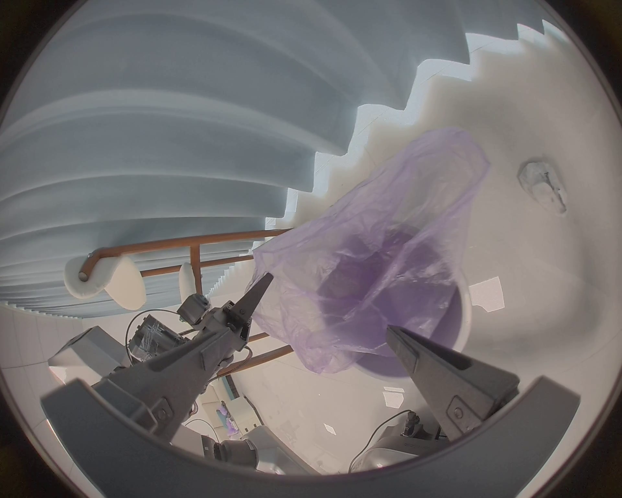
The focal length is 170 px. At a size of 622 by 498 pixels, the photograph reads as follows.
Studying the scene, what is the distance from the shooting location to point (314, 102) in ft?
0.95

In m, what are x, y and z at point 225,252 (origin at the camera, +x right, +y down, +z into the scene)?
(-0.437, 0.013, 0.813)

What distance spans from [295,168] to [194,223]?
0.43m

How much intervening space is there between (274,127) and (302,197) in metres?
0.37

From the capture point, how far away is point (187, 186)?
409mm

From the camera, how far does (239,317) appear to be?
0.708 feet

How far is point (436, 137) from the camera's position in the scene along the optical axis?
283 mm

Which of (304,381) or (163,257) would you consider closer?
(163,257)

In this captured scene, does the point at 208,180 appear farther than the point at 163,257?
No

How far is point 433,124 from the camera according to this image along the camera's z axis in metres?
0.28

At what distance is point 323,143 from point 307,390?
112.0cm

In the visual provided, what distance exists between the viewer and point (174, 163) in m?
0.27

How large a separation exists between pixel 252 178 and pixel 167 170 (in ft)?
0.67

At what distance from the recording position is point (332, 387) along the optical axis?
24.49 inches

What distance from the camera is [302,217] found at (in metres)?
0.67

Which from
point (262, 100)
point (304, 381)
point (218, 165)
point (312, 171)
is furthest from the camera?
point (304, 381)

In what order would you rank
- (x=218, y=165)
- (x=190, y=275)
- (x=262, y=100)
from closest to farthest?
(x=262, y=100) < (x=218, y=165) < (x=190, y=275)

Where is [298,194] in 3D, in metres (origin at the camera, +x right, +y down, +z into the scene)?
(-0.050, -0.227, 0.677)

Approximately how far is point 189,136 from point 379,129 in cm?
47.4

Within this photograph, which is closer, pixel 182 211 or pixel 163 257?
pixel 182 211

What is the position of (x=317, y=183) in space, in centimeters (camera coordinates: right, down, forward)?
(2.7, -23.9, 58.7)

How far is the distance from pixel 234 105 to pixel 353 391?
2.997 ft

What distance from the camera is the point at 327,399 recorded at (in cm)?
65.4
